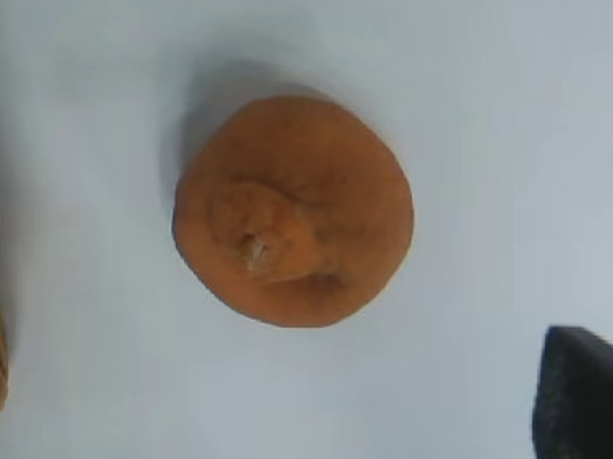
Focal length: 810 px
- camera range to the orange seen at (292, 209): 0.258 m
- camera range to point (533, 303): 0.305 m
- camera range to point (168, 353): 0.325 m
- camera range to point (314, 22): 0.300 m
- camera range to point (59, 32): 0.311 m
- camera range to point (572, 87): 0.293 m
